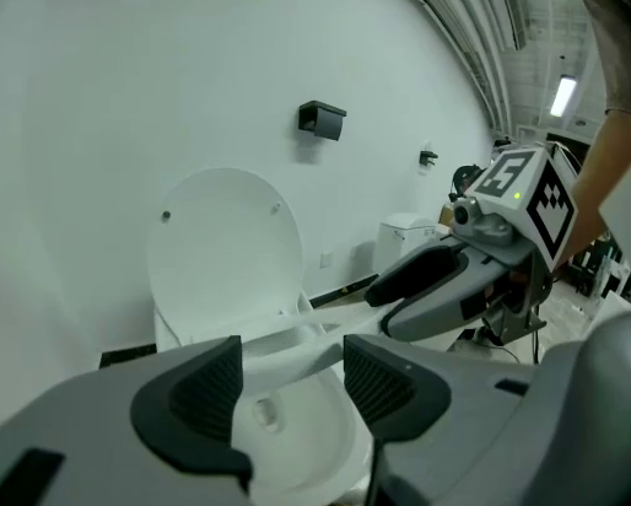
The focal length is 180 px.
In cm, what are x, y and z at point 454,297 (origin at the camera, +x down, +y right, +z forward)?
(2.9, 9.2, 10.7)

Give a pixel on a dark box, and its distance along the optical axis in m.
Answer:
[322, 120], 0.619 m

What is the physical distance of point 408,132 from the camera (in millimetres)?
1089

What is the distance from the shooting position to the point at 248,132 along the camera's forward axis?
1.906 feet

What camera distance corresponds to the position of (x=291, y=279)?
500 mm

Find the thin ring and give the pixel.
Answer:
(297, 354)

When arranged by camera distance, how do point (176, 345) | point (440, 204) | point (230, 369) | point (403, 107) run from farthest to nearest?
point (440, 204)
point (403, 107)
point (176, 345)
point (230, 369)

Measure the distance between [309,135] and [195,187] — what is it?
59.3cm

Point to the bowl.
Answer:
[303,467]

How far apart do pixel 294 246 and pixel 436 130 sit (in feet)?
5.689

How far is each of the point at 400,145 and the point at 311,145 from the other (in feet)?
2.393

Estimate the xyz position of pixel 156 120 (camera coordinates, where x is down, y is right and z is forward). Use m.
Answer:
(-0.423, -0.493, 0.383)

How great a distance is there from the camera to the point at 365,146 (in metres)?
0.924

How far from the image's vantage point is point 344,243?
1.125 m

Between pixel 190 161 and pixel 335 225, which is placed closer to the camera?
pixel 190 161

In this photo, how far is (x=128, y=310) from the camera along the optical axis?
0.533m

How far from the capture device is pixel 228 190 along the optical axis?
368mm

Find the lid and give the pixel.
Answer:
(225,246)

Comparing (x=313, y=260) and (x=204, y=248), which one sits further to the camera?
(x=313, y=260)

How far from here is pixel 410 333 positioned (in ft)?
0.392

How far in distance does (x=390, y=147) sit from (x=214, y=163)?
3.378ft
